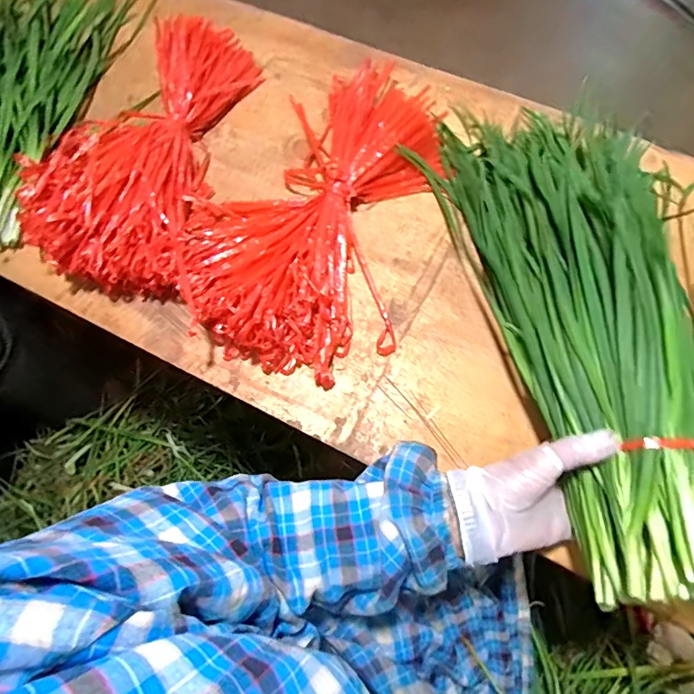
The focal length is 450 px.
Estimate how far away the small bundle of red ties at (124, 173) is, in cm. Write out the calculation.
Endpoints: (187, 16), (77, 281)
True span ≈ 31.6 cm
Span in the image = √((187 - 77)² + (281 - 16)²) = 287 px
Depth = focal length · true span / span in the image = 450 · 31.6 / 287 = 49.5 cm
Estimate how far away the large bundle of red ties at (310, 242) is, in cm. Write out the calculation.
Endpoints: (333, 78), (331, 387)
True span ≈ 32.3 cm
Span in the image = √((333 - 331)² + (387 - 78)²) = 309 px
Depth = focal length · true span / span in the image = 450 · 32.3 / 309 = 47.0 cm
